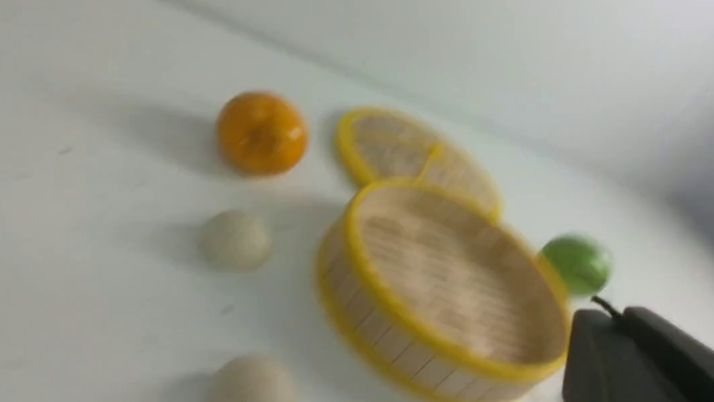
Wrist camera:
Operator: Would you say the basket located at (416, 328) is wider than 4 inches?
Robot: yes
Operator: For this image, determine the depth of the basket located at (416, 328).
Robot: 405 millimeters
